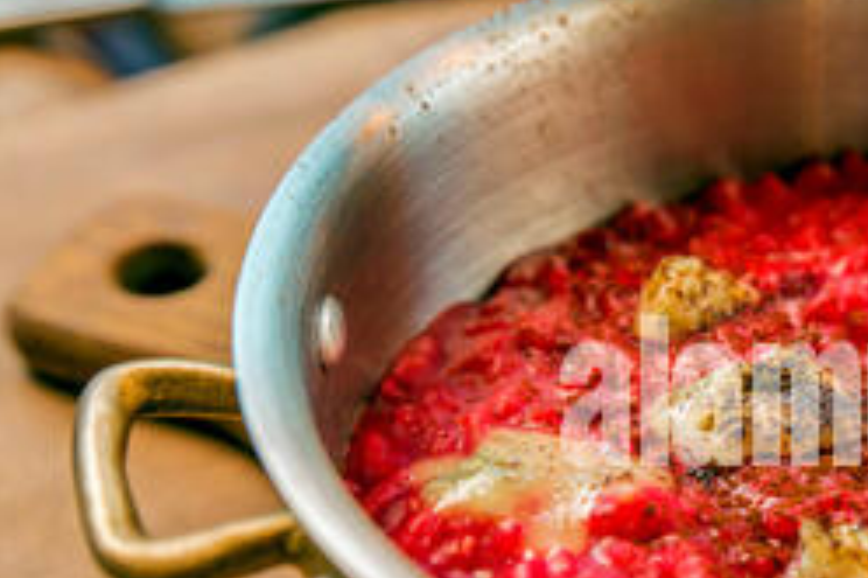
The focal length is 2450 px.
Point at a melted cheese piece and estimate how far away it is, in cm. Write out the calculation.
Location: (530, 481)
Edge pixels: (411, 474), (666, 485)
Span in pixels = sqrt((666 - 411)^2 + (485 - 474)^2) = 255 px
Real span: about 3.3 cm
Depth = focal length * real span / span in pixels = 2450 * 3.3 / 255 = 31.7 cm
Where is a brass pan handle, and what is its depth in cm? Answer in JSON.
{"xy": [120, 506], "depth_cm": 27.2}
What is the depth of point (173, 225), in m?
0.40
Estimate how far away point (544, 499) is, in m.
0.32
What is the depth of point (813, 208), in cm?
39.1
